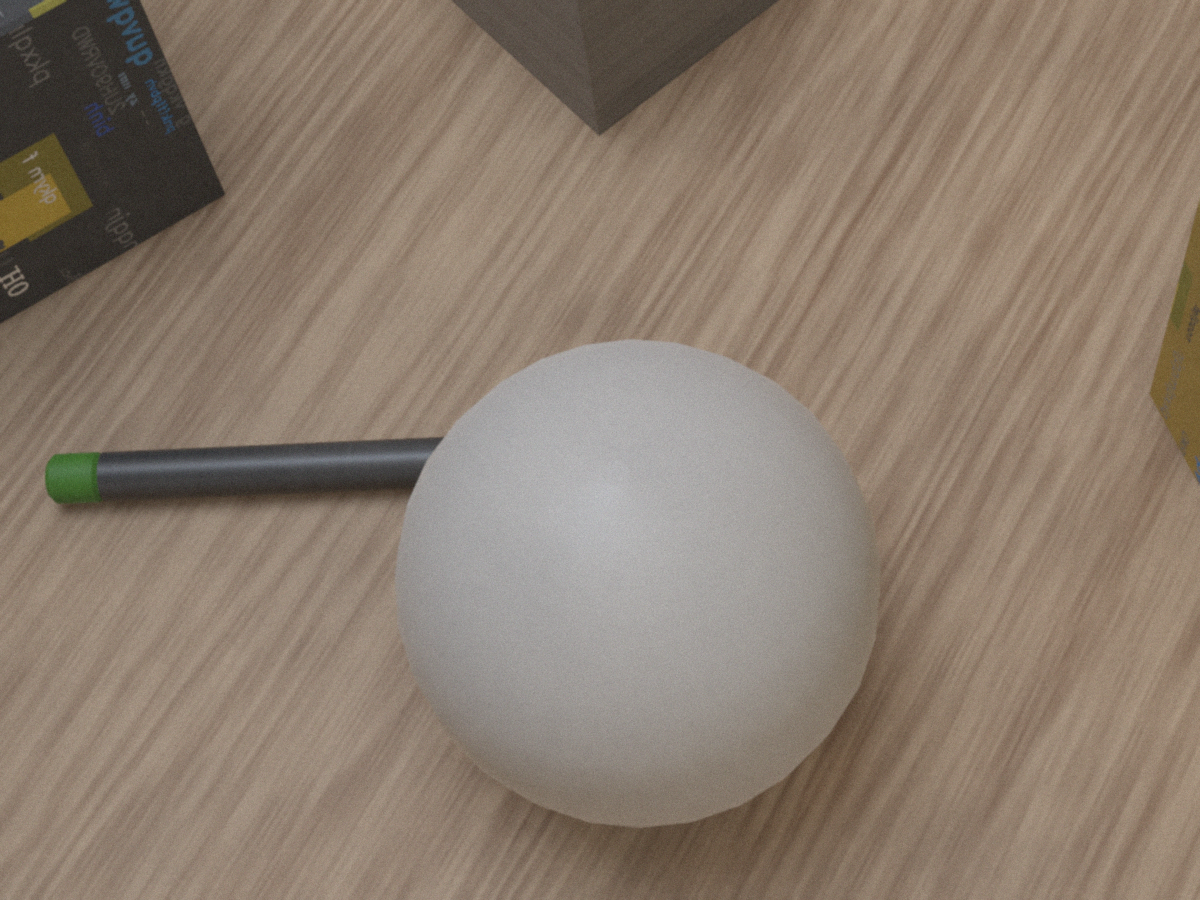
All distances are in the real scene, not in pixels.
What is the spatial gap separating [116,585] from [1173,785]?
177 millimetres

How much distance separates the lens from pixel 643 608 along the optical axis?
29.0cm

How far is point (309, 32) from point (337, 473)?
0.333 ft

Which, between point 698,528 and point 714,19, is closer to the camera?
point 698,528

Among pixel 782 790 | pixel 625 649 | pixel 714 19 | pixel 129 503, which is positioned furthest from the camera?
pixel 714 19

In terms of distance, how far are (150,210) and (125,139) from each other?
0.068 ft

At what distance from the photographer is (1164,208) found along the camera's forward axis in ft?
1.276

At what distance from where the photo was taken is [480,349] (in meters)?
0.389

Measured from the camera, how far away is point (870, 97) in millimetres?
406

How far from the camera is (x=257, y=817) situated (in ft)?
1.158

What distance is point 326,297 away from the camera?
398 millimetres

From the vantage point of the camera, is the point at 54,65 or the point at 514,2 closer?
the point at 54,65

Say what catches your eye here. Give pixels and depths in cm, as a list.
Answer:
- ball [637, 583]: 29.0 cm

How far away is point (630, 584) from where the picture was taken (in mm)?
290

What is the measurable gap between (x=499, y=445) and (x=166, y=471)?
0.305 ft

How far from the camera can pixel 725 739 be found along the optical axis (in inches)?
11.75

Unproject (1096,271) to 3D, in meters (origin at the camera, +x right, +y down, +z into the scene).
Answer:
(0.087, -0.031, 0.384)

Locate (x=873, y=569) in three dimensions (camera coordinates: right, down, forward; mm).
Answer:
(39, 17, 314)
